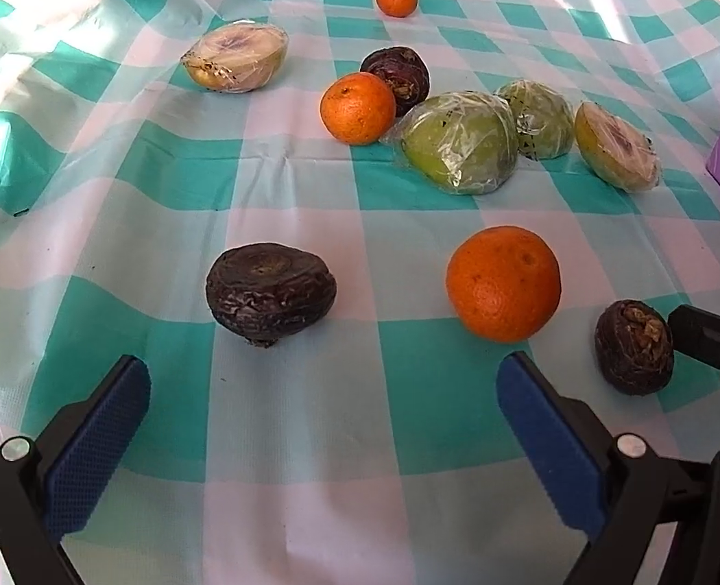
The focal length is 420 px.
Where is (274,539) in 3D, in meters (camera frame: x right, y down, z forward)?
(-0.022, 0.069, 0.101)

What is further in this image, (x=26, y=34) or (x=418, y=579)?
(x=26, y=34)

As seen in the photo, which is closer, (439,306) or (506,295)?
(506,295)

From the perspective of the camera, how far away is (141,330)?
0.425ft

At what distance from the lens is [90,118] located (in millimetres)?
207

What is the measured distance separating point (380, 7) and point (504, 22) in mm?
163

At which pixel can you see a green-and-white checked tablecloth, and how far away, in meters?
[299, 173], 0.192 meters

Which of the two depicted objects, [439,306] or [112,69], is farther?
[112,69]

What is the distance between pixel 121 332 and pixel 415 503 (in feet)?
0.347

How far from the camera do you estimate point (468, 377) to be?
0.139m

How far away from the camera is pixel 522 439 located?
0.330ft

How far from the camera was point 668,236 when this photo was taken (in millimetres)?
201

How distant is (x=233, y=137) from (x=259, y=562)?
195 mm

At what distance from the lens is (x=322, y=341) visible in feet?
0.465

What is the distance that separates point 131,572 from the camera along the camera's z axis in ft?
0.282

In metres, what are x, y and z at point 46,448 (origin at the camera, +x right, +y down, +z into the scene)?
(-0.062, 0.035, 0.065)

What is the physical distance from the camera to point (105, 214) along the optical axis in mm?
139

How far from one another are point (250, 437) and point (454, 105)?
16.6cm
